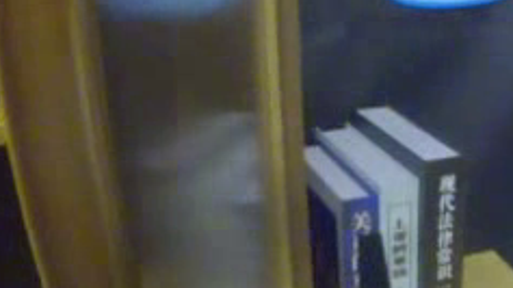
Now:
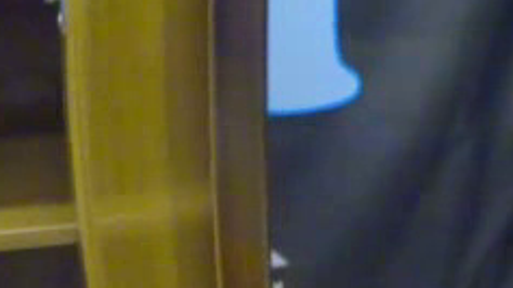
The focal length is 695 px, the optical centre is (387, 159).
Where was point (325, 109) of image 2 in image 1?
[480, 3]
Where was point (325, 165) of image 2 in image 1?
[478, 61]
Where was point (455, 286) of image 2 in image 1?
out of view
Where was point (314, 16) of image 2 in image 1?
out of view
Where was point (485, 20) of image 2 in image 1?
out of view
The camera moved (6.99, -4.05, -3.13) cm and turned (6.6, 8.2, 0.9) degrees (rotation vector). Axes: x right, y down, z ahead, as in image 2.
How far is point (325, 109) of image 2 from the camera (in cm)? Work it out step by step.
Same point in image 1: (480, 3)
Lens distortion: too large to triangulate
Depth by eye ≈ 91.3 cm
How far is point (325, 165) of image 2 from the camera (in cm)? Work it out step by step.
Same point in image 1: (478, 61)
Lens distortion: too large to triangulate
Depth by eye ≈ 93.7 cm
